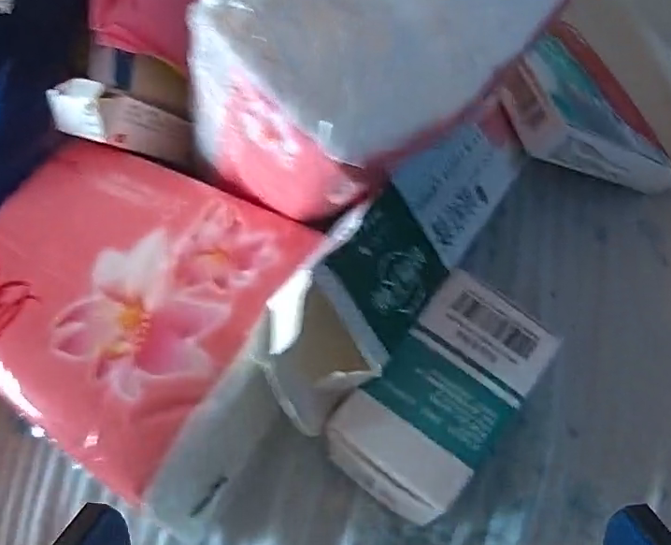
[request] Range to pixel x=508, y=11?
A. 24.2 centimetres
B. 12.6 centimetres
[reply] B
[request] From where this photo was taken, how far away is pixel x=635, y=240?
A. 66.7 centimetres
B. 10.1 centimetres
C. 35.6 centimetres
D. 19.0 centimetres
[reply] D
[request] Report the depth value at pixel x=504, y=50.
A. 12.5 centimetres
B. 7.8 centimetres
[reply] A
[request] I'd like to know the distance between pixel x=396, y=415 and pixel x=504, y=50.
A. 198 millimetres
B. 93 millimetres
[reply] B
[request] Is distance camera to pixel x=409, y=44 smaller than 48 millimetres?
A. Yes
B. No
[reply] B
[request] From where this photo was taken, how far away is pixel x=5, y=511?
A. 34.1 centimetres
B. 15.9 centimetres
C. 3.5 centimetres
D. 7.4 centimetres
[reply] B
